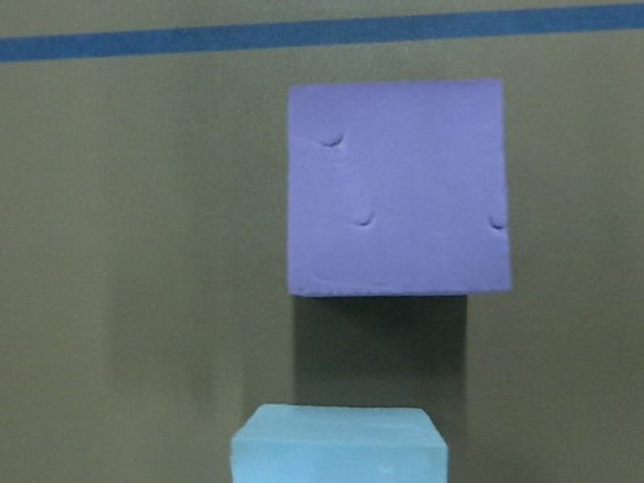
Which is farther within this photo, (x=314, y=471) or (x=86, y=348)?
(x=86, y=348)

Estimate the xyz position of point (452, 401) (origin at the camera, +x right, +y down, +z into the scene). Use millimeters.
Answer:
(47, 58, 220)

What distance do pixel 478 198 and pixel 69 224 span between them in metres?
0.156

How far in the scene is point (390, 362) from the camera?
0.222 m

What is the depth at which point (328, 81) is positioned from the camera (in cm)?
23.3

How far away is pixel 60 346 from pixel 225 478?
80mm

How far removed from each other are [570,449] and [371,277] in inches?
4.36

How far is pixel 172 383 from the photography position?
225 mm

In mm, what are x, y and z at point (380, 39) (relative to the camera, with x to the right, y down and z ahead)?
(23, -79, 233)

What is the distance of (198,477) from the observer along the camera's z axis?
0.222 metres

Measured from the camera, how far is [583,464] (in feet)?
0.708

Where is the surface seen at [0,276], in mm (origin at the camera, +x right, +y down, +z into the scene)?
(-125, 14, 232)

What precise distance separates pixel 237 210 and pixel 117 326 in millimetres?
63

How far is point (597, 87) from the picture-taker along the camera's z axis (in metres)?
0.227

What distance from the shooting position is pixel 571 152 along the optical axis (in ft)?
0.741

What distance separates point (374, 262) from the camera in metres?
0.166

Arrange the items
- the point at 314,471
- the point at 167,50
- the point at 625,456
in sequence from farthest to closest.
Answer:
the point at 167,50 → the point at 625,456 → the point at 314,471

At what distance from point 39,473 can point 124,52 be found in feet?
0.540

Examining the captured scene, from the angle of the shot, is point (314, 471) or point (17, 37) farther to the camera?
point (17, 37)

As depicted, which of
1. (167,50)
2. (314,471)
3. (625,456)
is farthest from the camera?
(167,50)

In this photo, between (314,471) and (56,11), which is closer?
(314,471)

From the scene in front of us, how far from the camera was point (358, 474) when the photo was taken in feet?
0.528

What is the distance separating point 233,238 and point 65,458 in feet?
0.337
